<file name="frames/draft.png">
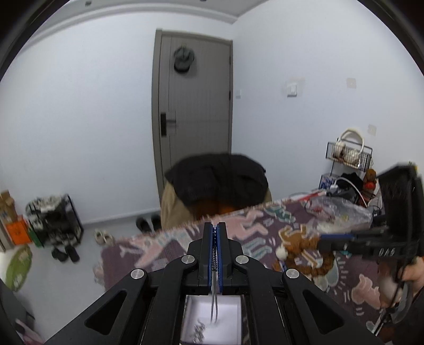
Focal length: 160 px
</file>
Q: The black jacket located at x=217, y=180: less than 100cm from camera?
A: Yes
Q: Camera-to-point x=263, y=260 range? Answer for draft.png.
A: 40.1cm
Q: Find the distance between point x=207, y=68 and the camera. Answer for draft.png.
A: 141.2cm
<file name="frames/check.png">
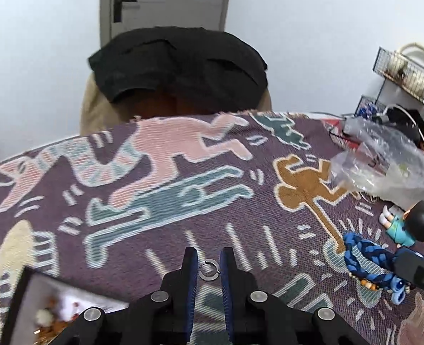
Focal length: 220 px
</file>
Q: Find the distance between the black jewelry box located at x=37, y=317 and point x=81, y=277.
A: 6.8cm
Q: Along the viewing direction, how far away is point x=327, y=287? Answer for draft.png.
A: 28.1cm
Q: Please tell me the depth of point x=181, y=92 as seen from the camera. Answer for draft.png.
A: 141.5cm
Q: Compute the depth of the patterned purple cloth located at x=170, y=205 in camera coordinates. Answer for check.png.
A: 26.7cm
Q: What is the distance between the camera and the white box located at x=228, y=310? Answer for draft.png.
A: 26.7cm
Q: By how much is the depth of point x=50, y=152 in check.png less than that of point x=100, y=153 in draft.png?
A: 98.8cm
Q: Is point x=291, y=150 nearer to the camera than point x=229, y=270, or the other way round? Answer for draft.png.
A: Point x=229, y=270
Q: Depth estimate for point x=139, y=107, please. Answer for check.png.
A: 50.2cm
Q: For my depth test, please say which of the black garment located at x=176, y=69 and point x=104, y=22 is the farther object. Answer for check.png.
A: Point x=104, y=22
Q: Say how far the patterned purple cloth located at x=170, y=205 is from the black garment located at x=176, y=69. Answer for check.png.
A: 39.3cm
